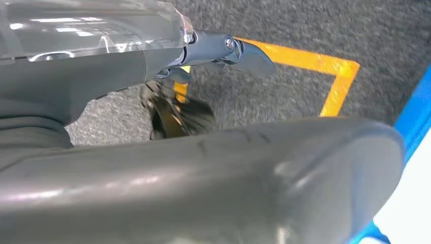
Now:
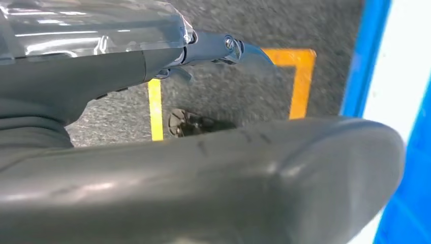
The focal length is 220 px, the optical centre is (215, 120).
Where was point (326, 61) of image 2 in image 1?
[367, 77]
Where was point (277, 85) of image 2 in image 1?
[311, 91]
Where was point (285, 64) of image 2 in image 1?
[326, 72]
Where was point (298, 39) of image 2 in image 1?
[345, 49]
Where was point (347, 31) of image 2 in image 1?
[399, 50]
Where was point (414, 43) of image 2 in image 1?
out of view
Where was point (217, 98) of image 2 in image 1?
[249, 91]
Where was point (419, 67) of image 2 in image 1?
out of view
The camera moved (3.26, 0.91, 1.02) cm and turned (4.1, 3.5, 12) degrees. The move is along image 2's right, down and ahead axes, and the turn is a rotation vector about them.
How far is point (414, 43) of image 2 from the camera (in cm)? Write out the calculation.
Same point in image 1: out of view, so can't triangulate
Depth ≈ 48.5 cm
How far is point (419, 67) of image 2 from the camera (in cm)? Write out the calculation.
Same point in image 1: out of view, so can't triangulate
Depth ≈ 49.7 cm
